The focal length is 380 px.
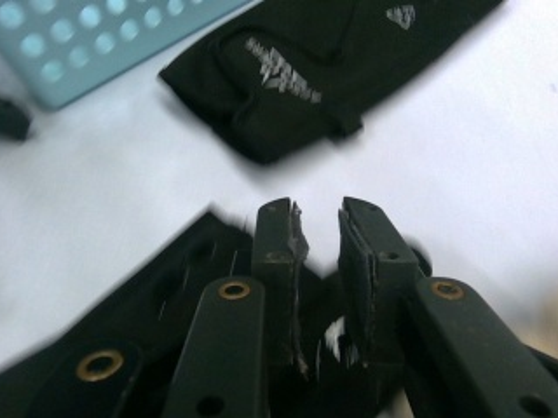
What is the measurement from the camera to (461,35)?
20.7 cm

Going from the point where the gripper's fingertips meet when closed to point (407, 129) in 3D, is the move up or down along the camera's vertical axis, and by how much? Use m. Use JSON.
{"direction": "up", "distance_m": 0.045}

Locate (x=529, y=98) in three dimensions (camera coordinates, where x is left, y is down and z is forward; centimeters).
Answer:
(-12.6, -5.6, 18.8)

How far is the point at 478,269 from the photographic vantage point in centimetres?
14.9

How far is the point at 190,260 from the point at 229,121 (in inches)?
2.70

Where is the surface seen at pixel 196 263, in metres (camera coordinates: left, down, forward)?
(0.032, 0.021, 0.149)

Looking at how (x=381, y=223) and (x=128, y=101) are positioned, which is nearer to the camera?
(x=381, y=223)

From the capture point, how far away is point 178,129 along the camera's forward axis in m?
0.196

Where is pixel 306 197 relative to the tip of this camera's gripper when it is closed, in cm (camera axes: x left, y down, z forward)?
(-0.1, -1.2, 5.9)

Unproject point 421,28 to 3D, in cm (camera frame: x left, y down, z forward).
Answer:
(-7.7, -9.8, 20.4)

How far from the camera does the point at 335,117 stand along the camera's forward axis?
0.173 meters

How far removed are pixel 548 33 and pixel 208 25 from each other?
0.198 m

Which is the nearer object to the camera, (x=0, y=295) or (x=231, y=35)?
(x=0, y=295)

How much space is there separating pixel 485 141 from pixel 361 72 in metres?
0.069

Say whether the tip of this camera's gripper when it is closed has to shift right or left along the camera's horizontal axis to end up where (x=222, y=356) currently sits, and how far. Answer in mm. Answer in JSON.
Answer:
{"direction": "left", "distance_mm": 19}

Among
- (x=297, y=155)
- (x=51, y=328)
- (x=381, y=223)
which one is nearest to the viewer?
(x=381, y=223)

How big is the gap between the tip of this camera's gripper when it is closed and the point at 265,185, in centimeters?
6.8

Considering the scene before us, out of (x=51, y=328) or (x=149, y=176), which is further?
(x=149, y=176)

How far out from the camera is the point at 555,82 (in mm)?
192

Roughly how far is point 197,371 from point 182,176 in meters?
0.140

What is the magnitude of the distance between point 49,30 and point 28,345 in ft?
0.465

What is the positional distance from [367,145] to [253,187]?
0.058 meters

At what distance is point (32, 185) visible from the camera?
18.7 cm

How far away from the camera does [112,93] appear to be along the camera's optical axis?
0.214m

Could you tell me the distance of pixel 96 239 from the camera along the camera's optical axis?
169 mm

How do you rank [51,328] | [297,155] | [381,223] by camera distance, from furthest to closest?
1. [297,155]
2. [51,328]
3. [381,223]

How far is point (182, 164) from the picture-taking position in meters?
0.185
